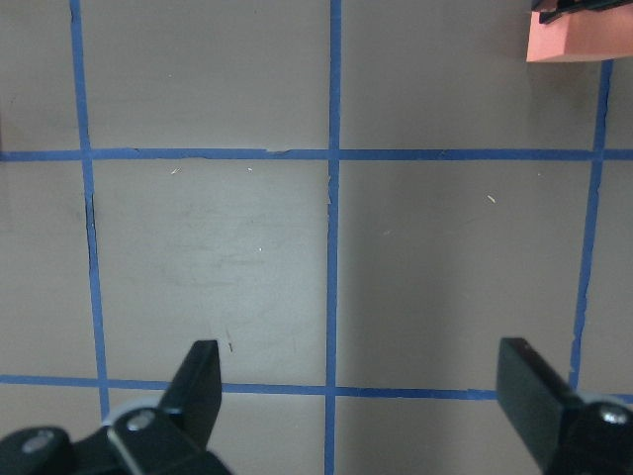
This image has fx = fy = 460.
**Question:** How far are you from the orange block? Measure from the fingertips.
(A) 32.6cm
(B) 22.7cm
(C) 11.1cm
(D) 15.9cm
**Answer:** A

